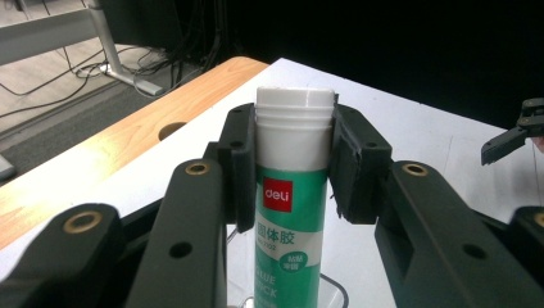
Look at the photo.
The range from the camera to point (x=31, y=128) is 1.305 meters.
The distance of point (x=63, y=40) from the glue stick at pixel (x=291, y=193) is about 1.772 meters.
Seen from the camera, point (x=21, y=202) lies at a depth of 0.282 meters.
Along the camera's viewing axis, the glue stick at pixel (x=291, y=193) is 0.100 meters out.
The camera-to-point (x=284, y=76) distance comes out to 0.471 meters.
